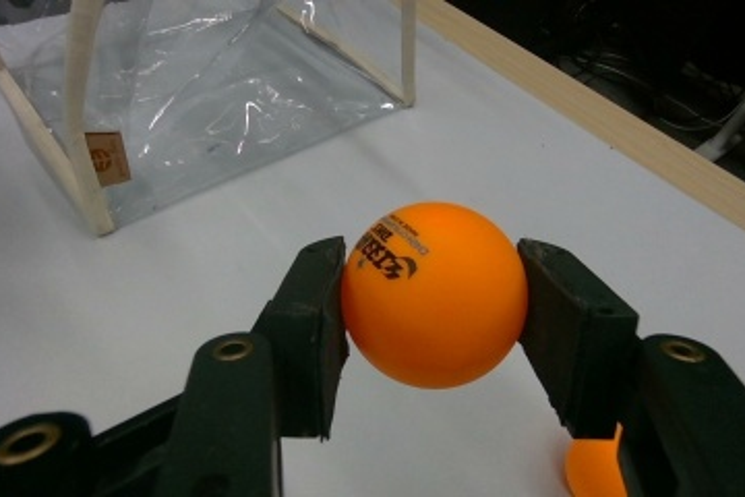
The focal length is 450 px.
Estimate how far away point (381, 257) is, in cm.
8.2
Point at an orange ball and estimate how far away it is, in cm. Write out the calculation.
Location: (433, 284)
Opposite edges: (434, 203), (434, 388)
Apparent size = 388 - 203 = 185 px
True size ≈ 3.4 cm
Distance = focal length * true size / apparent size = 450 * 3.4 / 185 = 8.3 cm
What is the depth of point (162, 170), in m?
0.301
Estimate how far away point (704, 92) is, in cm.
163.9
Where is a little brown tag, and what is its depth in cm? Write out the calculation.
Location: (104, 141)
Opposite edges: (102, 133), (115, 183)
Apparent size = sqrt((115 - 102)^2 + (183 - 133)^2) = 52 px
True size ≈ 2.9 cm
Distance = focal length * true size / apparent size = 450 * 2.9 / 52 = 25.1 cm
